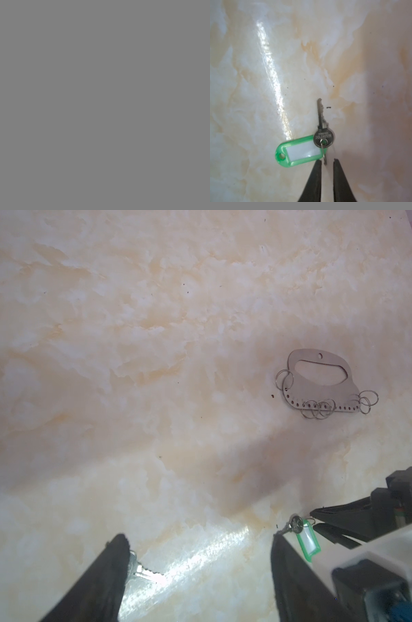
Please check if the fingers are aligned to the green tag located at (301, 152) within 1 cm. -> no
